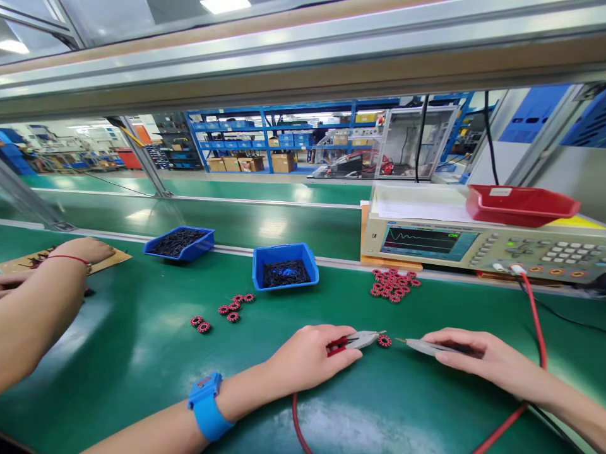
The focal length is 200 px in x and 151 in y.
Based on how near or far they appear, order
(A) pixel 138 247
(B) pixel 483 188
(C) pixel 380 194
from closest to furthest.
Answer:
(B) pixel 483 188 < (C) pixel 380 194 < (A) pixel 138 247

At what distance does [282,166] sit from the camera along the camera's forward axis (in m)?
4.693

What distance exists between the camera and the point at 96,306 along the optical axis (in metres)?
0.394

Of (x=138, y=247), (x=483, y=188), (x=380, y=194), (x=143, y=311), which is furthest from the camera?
(x=138, y=247)

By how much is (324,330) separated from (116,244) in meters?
0.708

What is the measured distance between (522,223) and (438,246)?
13.3cm

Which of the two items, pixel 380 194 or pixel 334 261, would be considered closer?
pixel 334 261

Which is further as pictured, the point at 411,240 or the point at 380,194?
the point at 380,194

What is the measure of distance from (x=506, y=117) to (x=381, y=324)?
4.477 ft

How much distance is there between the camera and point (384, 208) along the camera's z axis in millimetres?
434

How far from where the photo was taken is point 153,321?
1.134ft

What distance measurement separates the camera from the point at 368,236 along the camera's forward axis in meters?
0.422

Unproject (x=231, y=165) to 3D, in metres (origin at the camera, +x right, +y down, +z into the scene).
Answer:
(-1.854, -2.116, 5.236)

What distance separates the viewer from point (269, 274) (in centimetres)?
42.5

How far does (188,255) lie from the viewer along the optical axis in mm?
475

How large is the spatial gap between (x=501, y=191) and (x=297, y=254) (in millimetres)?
455

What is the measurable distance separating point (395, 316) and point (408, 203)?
0.321 meters

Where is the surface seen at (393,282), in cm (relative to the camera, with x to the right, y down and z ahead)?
(18.1, 14.9, 39.2)

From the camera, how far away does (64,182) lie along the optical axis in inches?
237.00

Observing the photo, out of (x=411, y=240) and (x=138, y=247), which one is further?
(x=138, y=247)

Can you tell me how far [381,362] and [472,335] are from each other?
126 mm

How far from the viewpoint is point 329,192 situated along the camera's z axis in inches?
52.44

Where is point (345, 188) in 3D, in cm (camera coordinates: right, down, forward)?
(26.2, -31.5, 123.8)
